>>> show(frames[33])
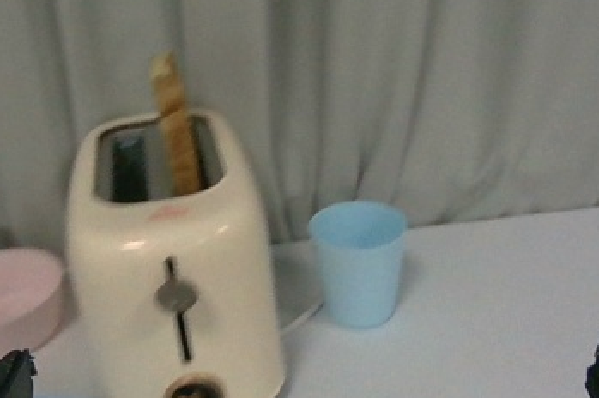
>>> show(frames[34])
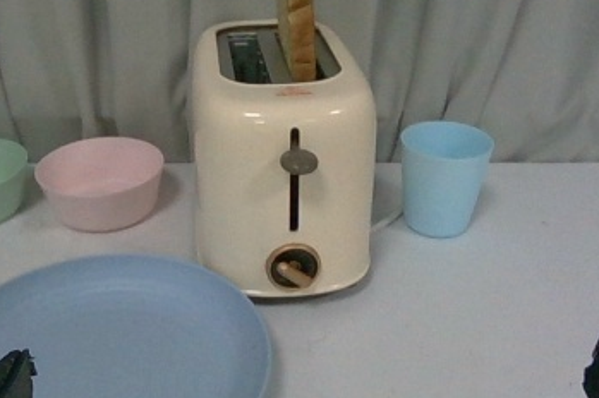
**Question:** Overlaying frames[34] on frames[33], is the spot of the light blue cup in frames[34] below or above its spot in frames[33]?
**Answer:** Above.

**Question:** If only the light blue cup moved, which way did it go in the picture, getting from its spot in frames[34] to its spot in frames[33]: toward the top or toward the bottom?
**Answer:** Toward the bottom.

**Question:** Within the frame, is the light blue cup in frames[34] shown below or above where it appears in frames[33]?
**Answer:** Above.

